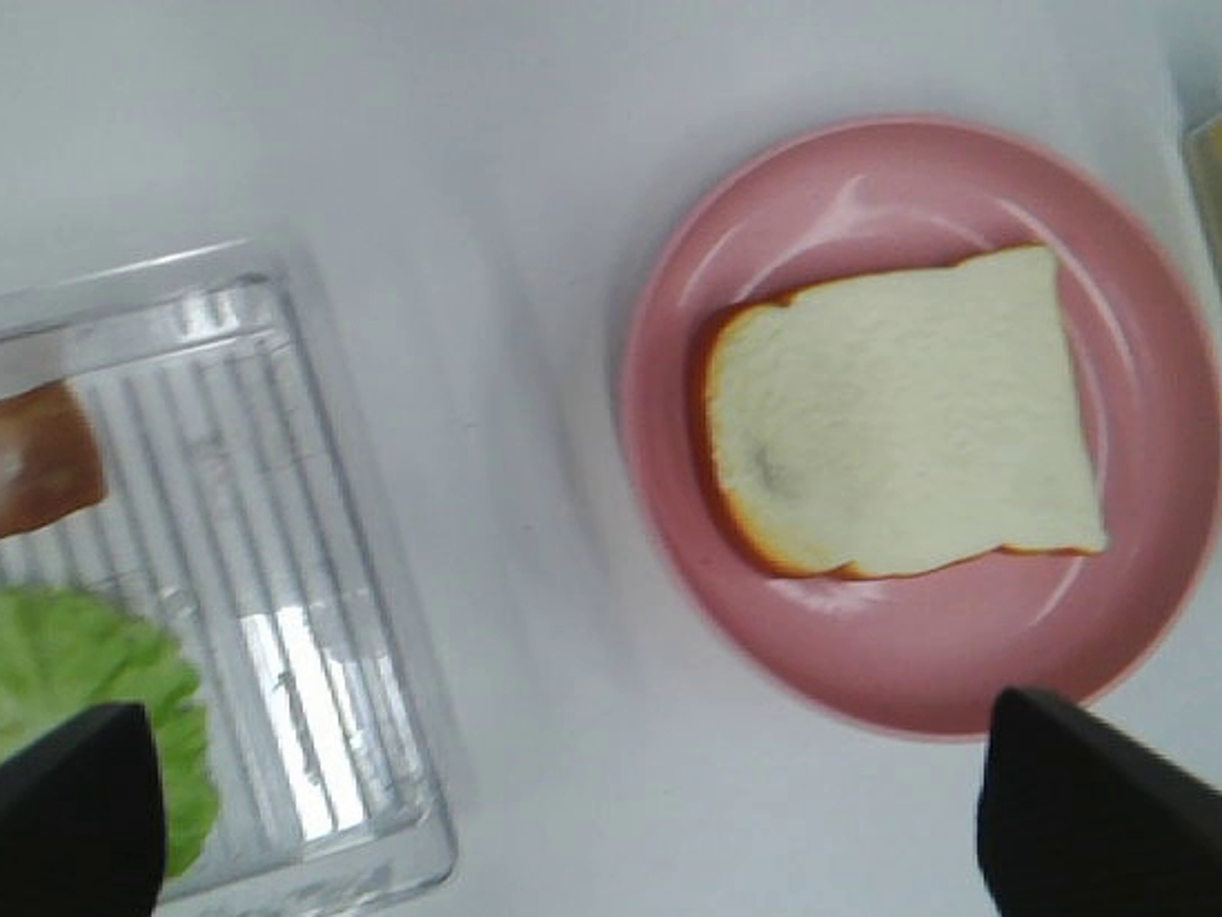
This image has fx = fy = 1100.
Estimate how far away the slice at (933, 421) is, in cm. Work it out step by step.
Real size ≈ 12.9 cm
Opposite edges: (710, 463), (1075, 396)
Apparent size = √((1075 - 710)² + (463 - 396)²) = 371 px
Distance = focal length · real size / apparent size = 1100 · 12.9 / 371 = 38.2 cm
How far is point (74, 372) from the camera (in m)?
0.354
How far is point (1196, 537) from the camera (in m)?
0.377
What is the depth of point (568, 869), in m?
0.370
